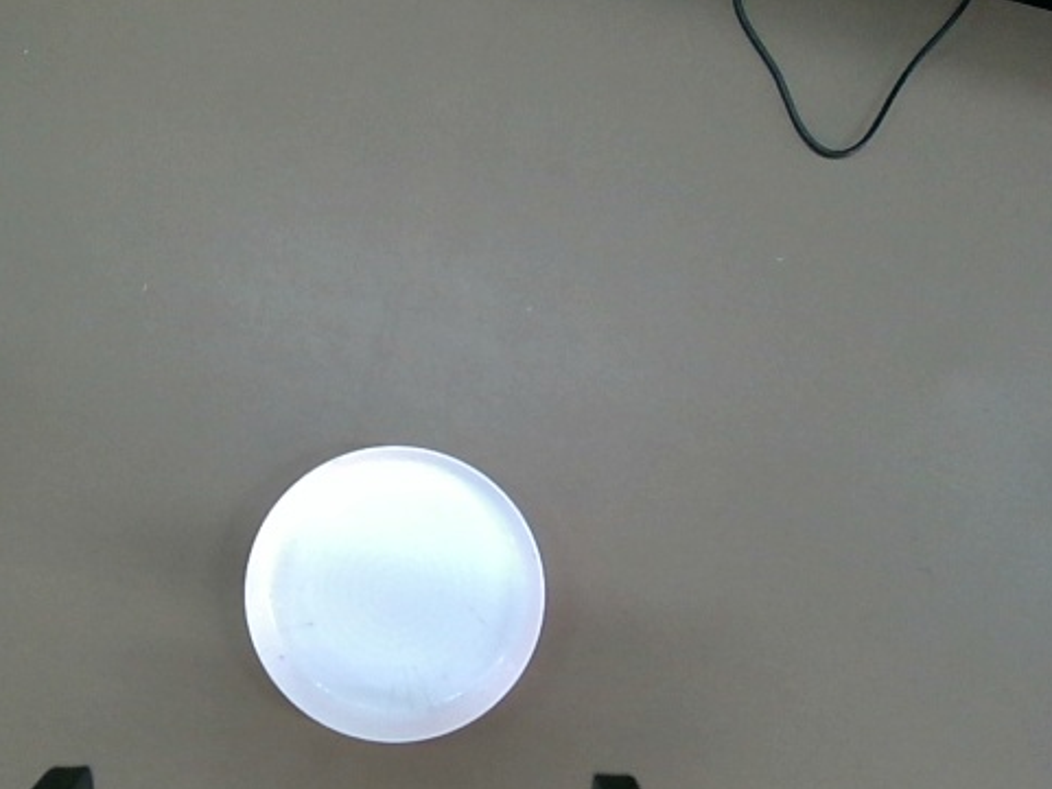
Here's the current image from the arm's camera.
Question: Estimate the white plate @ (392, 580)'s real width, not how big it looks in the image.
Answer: 18.4 cm.

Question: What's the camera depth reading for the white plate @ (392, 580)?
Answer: 53.4 cm.

